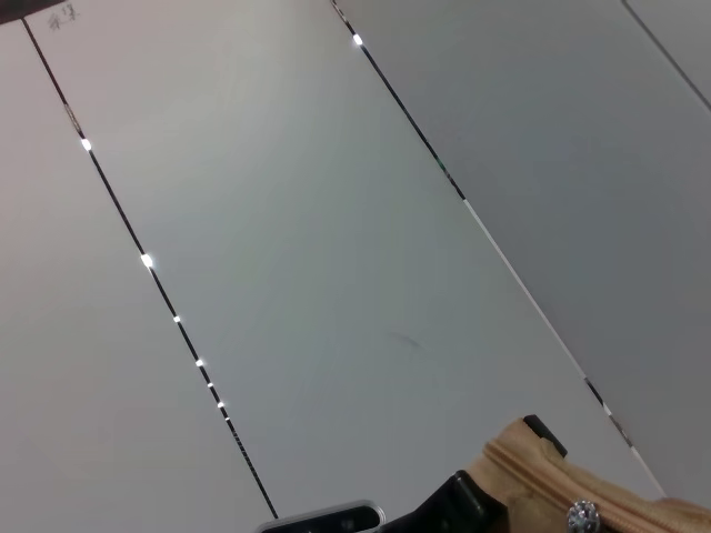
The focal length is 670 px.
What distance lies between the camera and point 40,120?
3.010 feet

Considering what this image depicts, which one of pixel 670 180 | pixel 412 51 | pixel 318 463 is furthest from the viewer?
pixel 412 51

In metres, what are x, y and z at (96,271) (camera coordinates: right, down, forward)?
(-0.334, 0.004, 0.848)

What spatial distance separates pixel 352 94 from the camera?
95.8cm

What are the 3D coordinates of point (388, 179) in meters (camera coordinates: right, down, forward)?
(0.034, -0.121, 0.917)

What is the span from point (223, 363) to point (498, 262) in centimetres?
37.5

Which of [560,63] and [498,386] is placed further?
[498,386]

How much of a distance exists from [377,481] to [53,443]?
372 millimetres

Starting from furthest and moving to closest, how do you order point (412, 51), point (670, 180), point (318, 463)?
point (412, 51)
point (318, 463)
point (670, 180)

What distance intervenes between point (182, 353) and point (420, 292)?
1.002 ft

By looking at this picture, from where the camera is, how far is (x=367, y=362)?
2.729 ft

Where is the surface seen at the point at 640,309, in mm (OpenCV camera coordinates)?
(297, 44, 726)

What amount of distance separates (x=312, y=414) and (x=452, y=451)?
173 millimetres

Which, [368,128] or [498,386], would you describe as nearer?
[498,386]

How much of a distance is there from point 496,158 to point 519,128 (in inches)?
2.40

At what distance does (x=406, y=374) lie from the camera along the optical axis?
83.0cm

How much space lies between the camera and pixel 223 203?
891 millimetres

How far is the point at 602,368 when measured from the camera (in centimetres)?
81.2

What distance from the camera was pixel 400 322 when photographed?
0.85 m

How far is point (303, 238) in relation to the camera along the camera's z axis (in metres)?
0.88

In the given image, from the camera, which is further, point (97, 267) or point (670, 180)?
point (97, 267)

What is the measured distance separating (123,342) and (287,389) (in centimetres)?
20.6

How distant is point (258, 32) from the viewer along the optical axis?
98.7 centimetres
